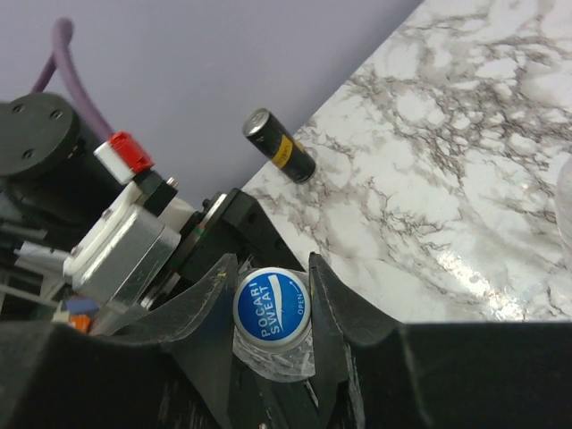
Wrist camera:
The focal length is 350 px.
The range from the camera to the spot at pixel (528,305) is 344mm.
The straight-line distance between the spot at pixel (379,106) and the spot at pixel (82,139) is 526mm.
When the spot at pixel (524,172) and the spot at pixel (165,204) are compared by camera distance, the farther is the spot at pixel (524,172).
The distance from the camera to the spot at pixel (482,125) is 472mm.
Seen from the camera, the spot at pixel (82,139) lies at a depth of 194mm.
